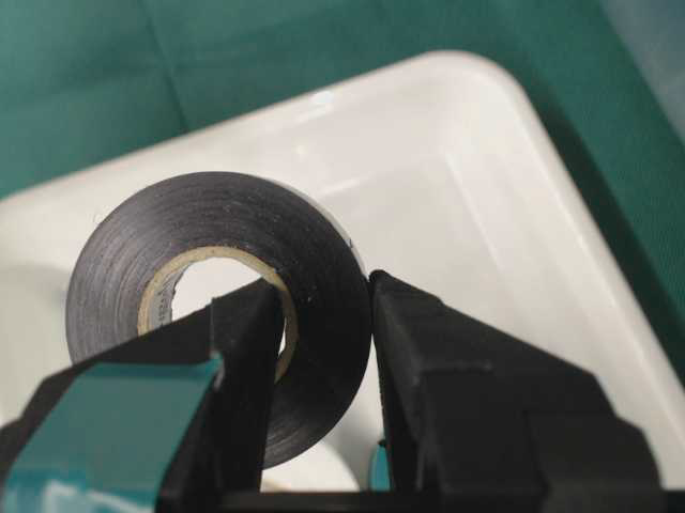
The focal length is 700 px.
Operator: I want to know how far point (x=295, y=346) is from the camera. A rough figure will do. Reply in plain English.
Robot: Estimated at 6 inches.
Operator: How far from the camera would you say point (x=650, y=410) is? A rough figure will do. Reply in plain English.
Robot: Estimated at 10 inches.
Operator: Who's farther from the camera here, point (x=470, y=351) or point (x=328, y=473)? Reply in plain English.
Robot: Point (x=328, y=473) is deeper.
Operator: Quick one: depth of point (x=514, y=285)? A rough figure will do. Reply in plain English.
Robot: Somewhere near 11 inches.
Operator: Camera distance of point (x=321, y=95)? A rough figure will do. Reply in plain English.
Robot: 11 inches or so.
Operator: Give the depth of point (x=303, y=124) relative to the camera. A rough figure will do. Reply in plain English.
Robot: 11 inches, roughly.
